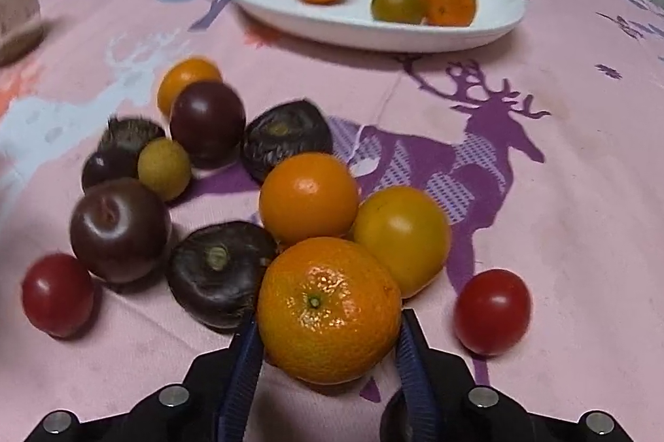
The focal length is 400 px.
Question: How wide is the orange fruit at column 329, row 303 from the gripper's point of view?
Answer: approximately 4.1 cm

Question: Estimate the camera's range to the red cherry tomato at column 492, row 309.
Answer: approximately 12.1 cm

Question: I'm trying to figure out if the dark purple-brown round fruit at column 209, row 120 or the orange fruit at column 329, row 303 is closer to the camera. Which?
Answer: the orange fruit

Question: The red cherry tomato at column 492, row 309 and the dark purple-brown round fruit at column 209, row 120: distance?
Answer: approximately 13.7 cm

